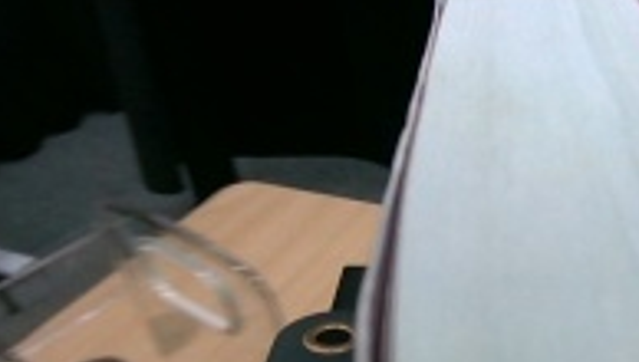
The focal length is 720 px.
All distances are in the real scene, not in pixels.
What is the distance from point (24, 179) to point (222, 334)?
86.38 inches

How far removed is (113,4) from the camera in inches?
58.21

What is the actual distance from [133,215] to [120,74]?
4.111 ft

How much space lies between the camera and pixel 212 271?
13.15 inches

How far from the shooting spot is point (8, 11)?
2.437m

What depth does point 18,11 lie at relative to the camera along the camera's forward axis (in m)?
2.462

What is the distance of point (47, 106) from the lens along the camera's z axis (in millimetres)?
2587

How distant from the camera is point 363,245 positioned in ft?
1.863

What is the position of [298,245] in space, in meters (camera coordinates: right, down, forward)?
(-0.015, 0.052, 0.587)

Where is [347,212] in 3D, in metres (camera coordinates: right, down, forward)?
(0.026, 0.027, 0.616)

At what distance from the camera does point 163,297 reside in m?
0.394

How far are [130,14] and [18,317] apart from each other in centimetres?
116.2

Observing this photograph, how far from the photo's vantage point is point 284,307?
0.519 meters

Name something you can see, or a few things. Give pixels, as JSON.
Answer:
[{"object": "colourful book", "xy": [594, 330]}]
